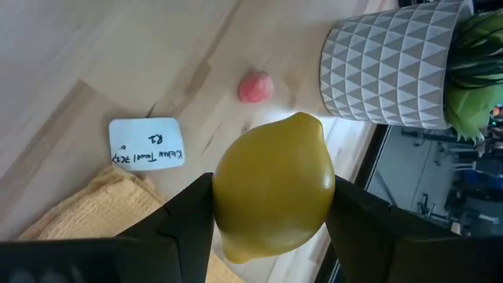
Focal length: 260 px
**Question:** If the two were slid sideways, each keeping its distance from the camera, until they overlapped in the picture, which of the paper tag at (145, 138) or the yellow toy lemon would be partly hidden?
**Answer:** the paper tag

**Question:** Should the camera pan left to bring the paper tag at (145, 138) to the centre of the shot?
**Answer:** yes

**Question:** If the yellow toy lemon tows the paper tag at (145, 138) behind it, which way is the pair heading in the image, left or right?
**Answer:** right

**Question:** To focus on the paper tag at (145, 138) instead of the yellow toy lemon, should a photographer set the lens nearer or farther?
**Answer:** farther

